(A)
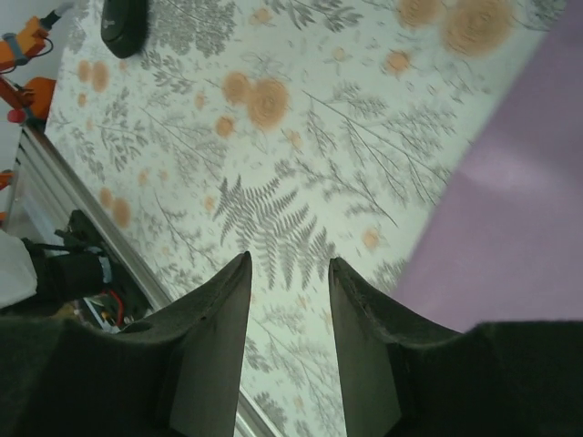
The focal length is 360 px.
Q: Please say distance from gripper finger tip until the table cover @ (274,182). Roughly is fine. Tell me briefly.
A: Something like 188 mm.
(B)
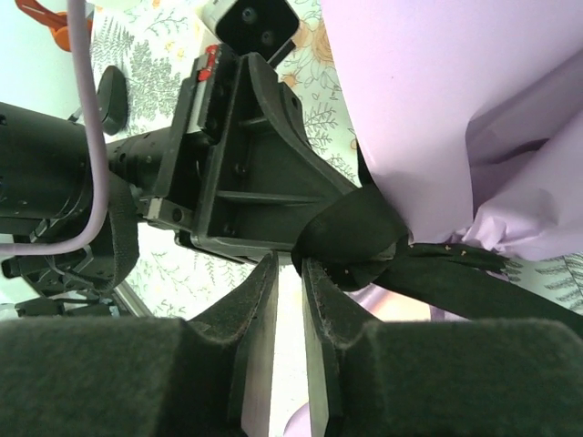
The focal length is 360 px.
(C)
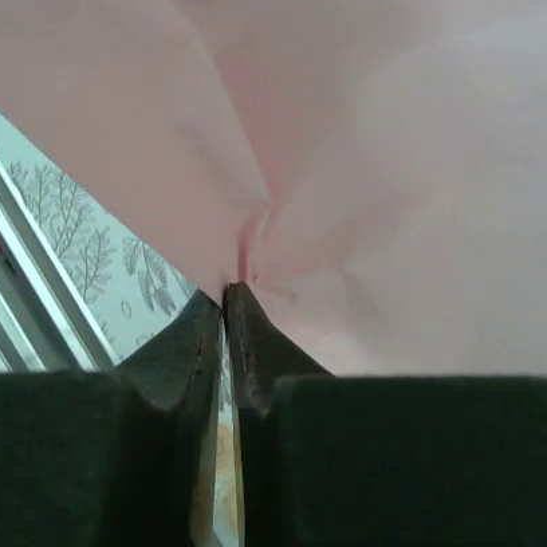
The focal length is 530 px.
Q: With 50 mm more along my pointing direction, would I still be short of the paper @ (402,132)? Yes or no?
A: Yes
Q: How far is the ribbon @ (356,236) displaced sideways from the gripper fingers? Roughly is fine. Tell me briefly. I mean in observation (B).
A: 27 mm to the right, more or less.
